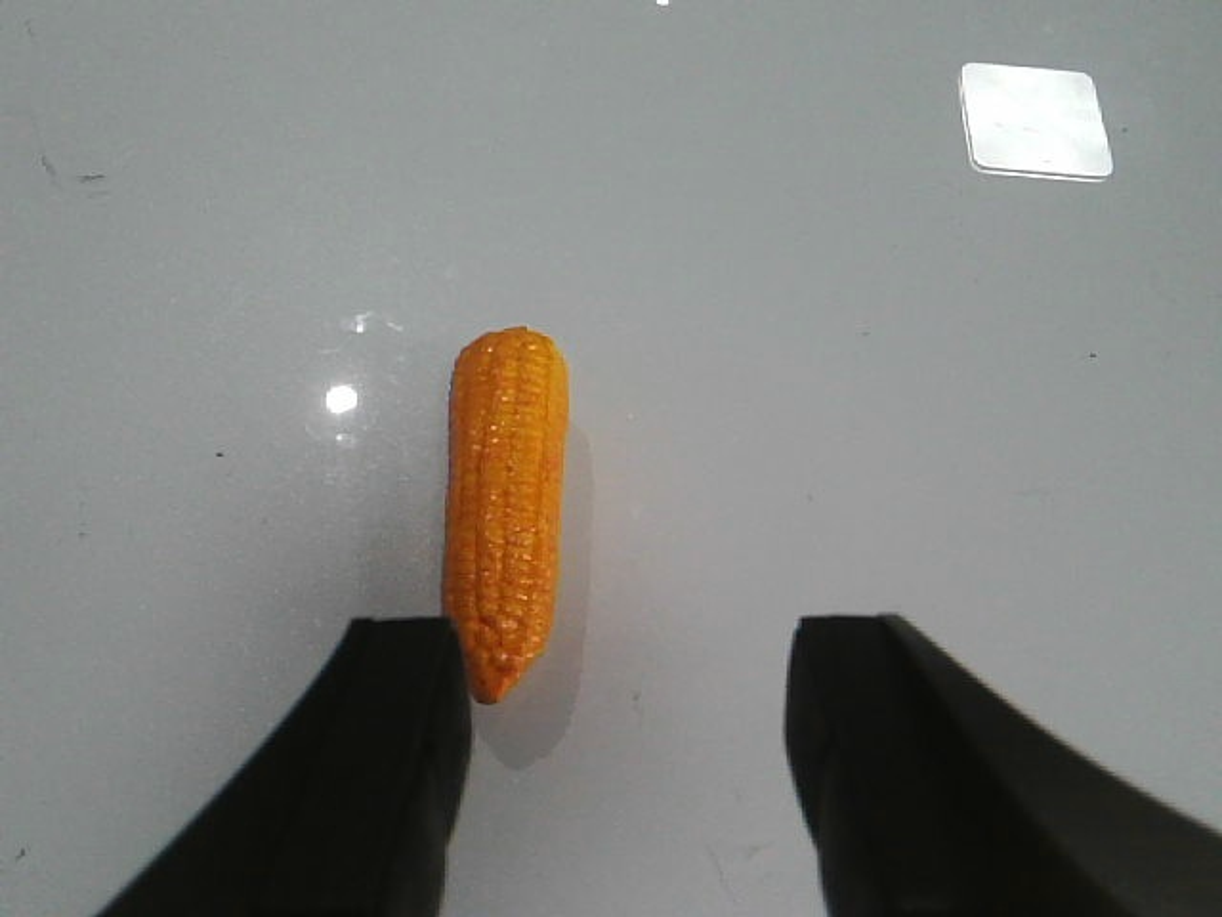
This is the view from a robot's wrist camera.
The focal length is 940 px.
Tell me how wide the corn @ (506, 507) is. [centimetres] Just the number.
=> 4.0
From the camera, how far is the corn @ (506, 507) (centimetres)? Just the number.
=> 32.0
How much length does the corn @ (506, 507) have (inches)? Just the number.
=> 5.3
